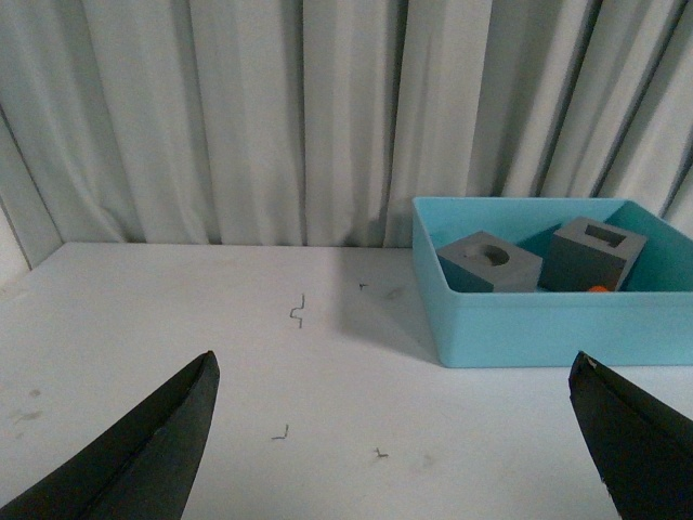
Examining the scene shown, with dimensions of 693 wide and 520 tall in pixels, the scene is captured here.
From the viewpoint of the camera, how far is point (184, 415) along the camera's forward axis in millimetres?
82

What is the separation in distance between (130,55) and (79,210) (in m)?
0.26

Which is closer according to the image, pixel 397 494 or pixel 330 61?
pixel 397 494

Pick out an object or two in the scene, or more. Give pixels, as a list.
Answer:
- box [541,324]

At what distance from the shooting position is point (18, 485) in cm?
34.6

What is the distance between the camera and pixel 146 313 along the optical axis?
21.10 inches

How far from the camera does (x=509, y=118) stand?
582 millimetres

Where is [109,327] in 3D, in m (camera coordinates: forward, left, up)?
(0.513, 0.282, -0.073)

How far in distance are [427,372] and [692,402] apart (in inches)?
10.38

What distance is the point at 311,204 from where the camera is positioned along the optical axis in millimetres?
633

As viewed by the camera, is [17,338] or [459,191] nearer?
[17,338]

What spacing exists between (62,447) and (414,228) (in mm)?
456

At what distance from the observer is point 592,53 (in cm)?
52.8

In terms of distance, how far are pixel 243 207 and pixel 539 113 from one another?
0.42m

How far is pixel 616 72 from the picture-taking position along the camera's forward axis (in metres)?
0.53

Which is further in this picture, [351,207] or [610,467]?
[351,207]

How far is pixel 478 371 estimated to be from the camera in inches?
18.21

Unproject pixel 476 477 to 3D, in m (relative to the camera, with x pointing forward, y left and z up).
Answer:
(0.358, -0.109, -0.176)
